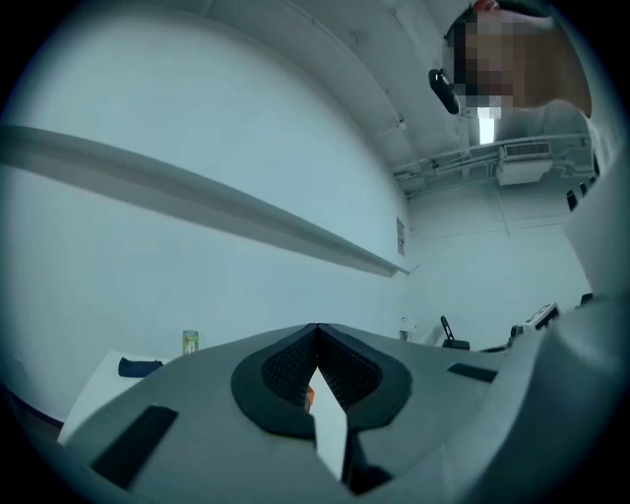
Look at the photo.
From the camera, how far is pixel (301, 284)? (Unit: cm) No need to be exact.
around 97cm
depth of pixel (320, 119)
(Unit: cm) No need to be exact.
around 100cm
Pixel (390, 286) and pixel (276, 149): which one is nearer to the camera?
pixel (276, 149)
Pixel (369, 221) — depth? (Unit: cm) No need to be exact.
around 138cm
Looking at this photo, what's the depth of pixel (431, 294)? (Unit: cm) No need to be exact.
around 215cm
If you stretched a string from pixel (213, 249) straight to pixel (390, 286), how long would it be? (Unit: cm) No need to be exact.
around 225cm
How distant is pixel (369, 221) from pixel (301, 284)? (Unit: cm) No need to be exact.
around 90cm
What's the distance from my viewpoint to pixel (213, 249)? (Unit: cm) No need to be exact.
around 62cm
